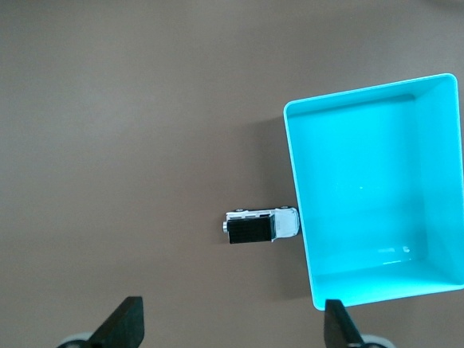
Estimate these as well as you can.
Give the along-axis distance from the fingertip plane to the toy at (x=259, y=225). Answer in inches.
13.5

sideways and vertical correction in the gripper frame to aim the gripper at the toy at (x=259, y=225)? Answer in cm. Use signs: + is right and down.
(+1.8, +3.5)

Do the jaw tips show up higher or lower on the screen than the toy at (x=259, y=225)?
lower

